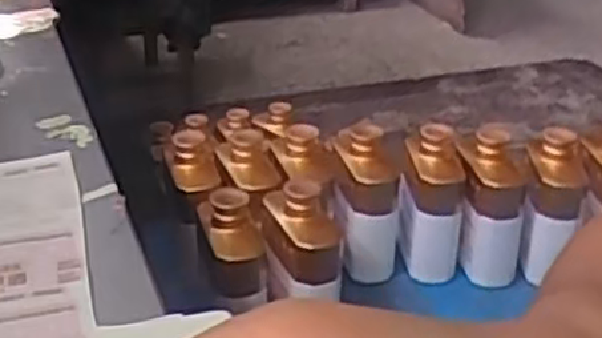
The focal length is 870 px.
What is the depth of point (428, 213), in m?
1.028
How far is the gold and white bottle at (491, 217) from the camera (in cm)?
104.2
